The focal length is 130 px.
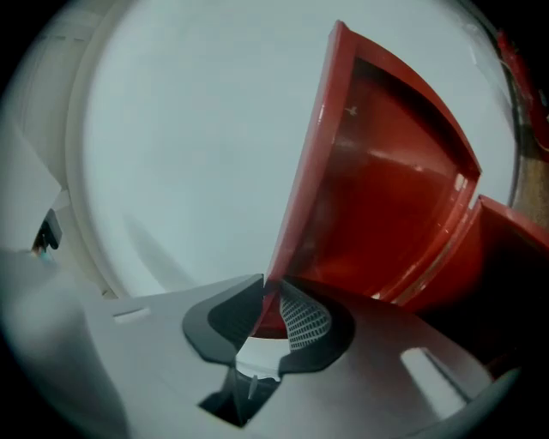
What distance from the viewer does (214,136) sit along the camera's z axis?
108 mm

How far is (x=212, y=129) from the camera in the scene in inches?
4.13

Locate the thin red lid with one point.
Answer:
(377, 171)
